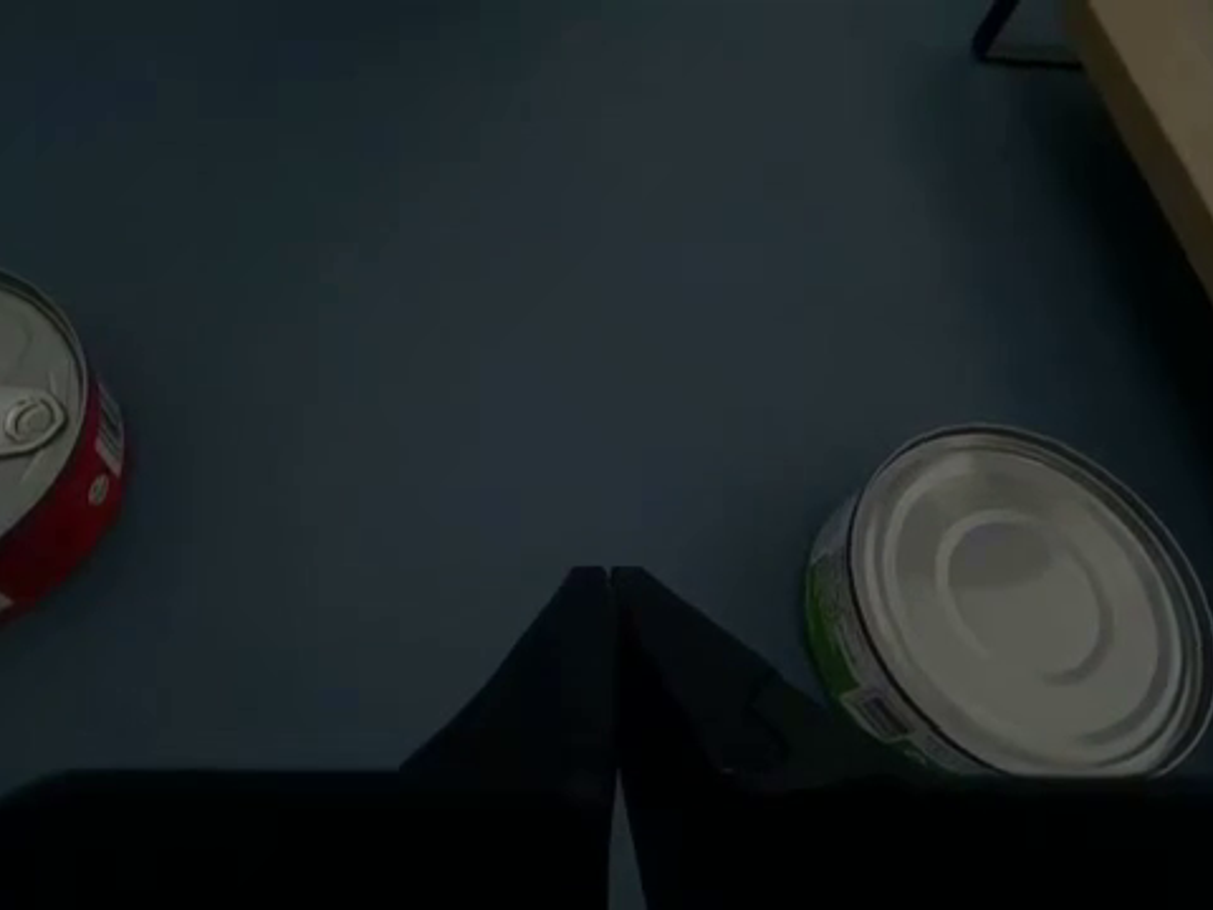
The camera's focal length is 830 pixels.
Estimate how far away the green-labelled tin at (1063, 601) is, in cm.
18.3
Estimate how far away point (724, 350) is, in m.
0.248
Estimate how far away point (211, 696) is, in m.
0.186
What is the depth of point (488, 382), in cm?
23.3
